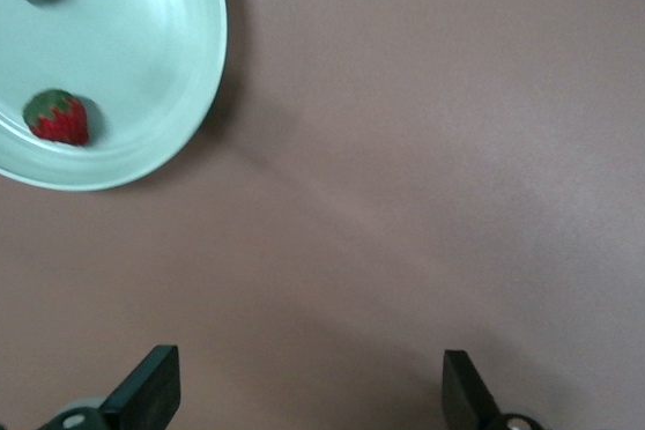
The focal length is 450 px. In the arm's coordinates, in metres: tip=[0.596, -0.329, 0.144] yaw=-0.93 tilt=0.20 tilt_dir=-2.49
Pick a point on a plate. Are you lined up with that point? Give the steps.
Plate: at (140, 27)
Going straight down, the gripper lands at: (323, 234)
Offset right in the picture ≈ -0.104 m
Offset up in the picture ≈ 0.135 m
Picture right, in the arm's axes = (cos(yaw), sin(yaw)) = (cos(-0.93), sin(-0.93)) = (0.598, -0.802)
Picture up, in the arm's axes = (-sin(yaw), cos(yaw)) = (0.802, 0.598)
Move = offset right × picture right + offset up × picture up = -0.104 × (0.598, -0.802) + 0.135 × (0.802, 0.598) = (0.046, 0.164) m
New position = tip + move = (0.596, -0.329) + (0.046, 0.164) = (0.642, -0.165) m
Length of the move = √(0.046² + 0.164²) = 0.170 m
Lined up (within 0.02 m)? 0.170 ≥ 0.02, so no
